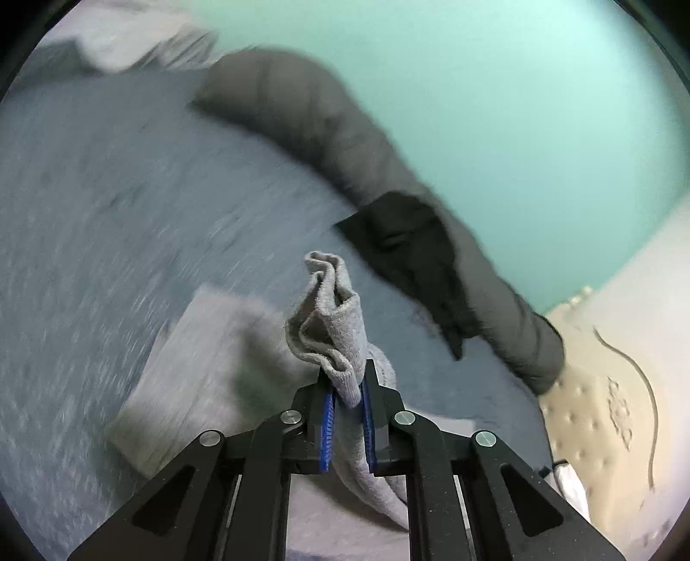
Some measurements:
Between the point at x=551, y=321 and the point at x=210, y=384, the one lying at greater depth is the point at x=551, y=321.
Looking at the point at x=417, y=295 and the point at x=296, y=252, the camera sits closer to the point at x=296, y=252.
The image puts the point at x=152, y=196 at a depth of 0.252m.
Between the point at x=323, y=227 and the point at x=423, y=435, the nearer to the camera turns out to be the point at x=423, y=435.
